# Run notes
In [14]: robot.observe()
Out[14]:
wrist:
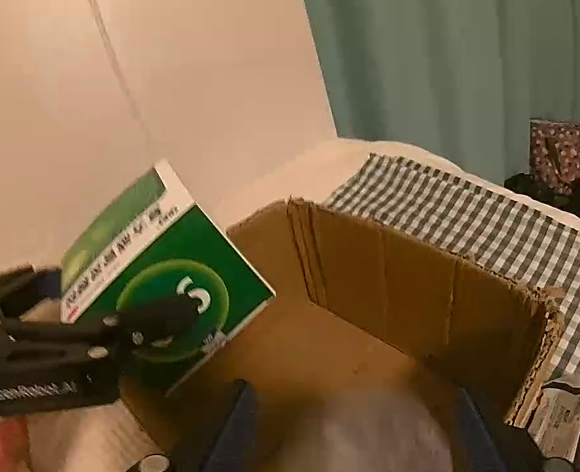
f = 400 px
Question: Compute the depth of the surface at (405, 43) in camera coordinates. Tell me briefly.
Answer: Maybe 31.4 inches.

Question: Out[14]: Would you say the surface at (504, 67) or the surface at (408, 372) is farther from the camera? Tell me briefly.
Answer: The surface at (504, 67).

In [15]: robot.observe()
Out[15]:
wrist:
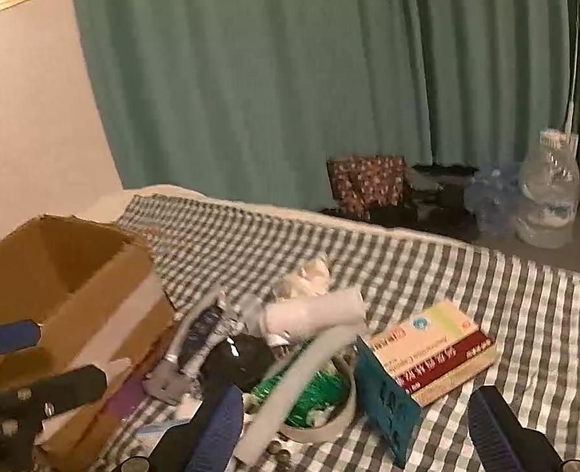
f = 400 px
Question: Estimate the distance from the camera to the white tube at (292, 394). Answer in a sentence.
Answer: The depth is 11.5 inches.

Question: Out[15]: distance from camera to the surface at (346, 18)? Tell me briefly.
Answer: Close to 58.2 inches.

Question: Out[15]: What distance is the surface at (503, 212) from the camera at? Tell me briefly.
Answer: Close to 54.6 inches.

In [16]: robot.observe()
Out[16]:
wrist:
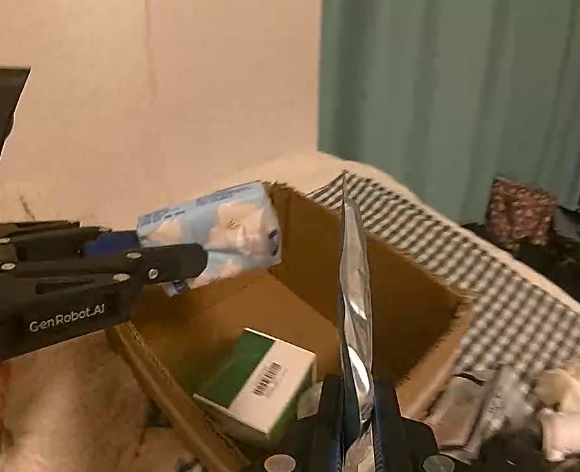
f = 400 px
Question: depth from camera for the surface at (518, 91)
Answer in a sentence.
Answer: That's 47.6 inches.

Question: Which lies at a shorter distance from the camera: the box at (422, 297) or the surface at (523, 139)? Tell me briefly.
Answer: The box at (422, 297).

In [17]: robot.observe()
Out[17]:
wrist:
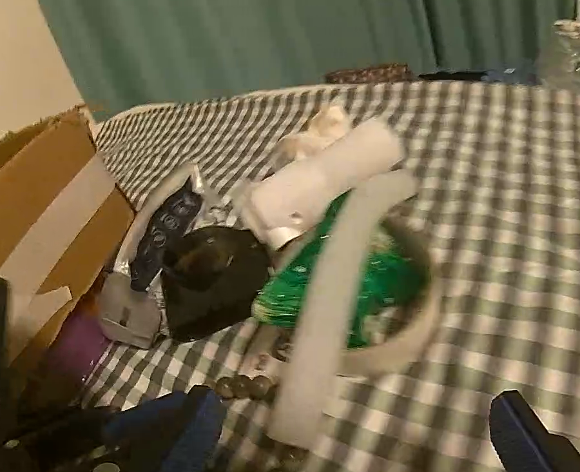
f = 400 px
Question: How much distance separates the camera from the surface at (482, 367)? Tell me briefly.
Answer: About 5.9 inches.

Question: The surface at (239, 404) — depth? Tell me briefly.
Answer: Depth: 7.6 inches.

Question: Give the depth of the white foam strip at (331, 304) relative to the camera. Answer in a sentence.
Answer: I'd estimate 6.2 inches.

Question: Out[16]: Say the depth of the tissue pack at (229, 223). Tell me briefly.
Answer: Maybe 8.8 inches.

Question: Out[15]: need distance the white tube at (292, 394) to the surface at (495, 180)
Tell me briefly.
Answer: Estimated: 56.6 inches.

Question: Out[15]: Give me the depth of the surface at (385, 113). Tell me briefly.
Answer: About 72.4 inches.

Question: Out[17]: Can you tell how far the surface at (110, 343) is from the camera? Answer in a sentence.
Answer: It's 10.5 inches away.

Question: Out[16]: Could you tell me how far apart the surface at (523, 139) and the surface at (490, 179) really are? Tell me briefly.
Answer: Roughly 9.9 inches.

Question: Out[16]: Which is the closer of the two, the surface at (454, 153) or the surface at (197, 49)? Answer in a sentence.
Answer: The surface at (197, 49) sits closer.

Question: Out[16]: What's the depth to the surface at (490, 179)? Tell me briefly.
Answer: Maybe 53.9 inches.

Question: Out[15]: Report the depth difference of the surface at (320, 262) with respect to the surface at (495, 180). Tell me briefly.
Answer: Looks like -39.7 inches.

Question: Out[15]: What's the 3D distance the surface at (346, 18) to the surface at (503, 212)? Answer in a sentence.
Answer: I'd say 40.3 inches.

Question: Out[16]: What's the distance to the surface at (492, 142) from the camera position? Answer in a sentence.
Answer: Its depth is about 49.5 inches.

